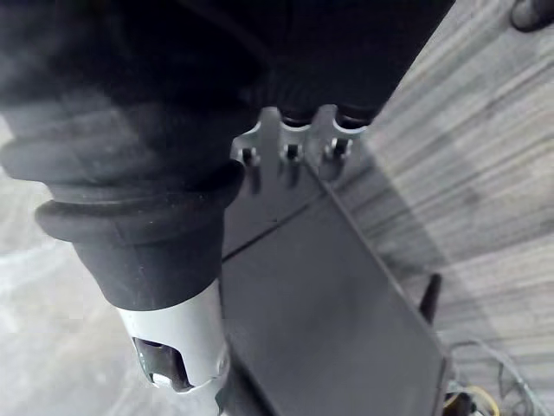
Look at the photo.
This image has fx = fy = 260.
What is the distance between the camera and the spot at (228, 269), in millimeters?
about 278 mm
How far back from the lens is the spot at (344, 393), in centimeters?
about 29.4 cm
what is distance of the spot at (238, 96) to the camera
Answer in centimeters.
about 4.7 cm
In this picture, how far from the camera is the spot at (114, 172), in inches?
about 1.6 in
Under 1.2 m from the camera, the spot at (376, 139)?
yes
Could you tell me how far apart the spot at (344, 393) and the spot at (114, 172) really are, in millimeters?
about 348 mm
